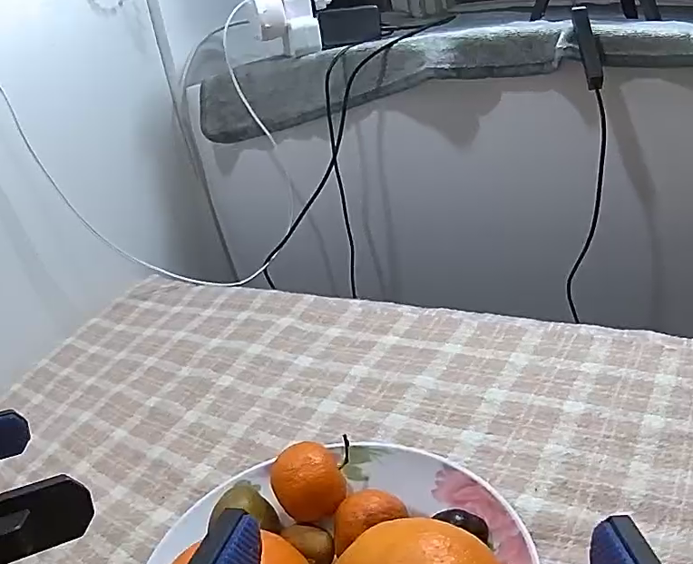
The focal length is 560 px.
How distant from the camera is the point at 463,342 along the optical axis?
1.248ft

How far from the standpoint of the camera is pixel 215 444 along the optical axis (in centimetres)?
34.9

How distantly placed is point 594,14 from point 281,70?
0.317 metres

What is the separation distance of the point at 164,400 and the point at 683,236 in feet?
1.496

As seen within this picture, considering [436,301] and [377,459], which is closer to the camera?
[377,459]

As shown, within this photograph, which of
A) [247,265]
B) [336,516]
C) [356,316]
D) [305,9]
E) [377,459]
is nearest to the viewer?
[336,516]

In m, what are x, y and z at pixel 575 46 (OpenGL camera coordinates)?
(0.174, 0.196, -0.394)

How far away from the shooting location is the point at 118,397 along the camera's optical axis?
42.6 cm

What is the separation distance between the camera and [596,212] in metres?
0.467

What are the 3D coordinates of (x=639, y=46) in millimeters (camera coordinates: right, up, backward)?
(220, 197, -371)

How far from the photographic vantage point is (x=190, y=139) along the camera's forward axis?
68.5cm

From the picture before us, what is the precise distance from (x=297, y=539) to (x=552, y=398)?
174 millimetres

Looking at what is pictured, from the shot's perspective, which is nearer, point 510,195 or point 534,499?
point 534,499

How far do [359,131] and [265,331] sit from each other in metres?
0.235

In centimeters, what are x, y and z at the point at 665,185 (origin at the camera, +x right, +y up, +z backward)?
(26.7, 9.2, -41.9)

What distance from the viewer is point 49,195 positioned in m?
0.537

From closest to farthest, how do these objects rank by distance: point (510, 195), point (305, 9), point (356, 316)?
1. point (356, 316)
2. point (510, 195)
3. point (305, 9)

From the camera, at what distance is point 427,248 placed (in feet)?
1.936

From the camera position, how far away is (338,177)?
564 mm

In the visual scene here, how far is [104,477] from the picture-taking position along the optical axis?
0.345m

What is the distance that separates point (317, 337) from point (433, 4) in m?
1.026

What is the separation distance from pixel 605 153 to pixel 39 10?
588 mm

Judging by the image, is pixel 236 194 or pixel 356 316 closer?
pixel 356 316
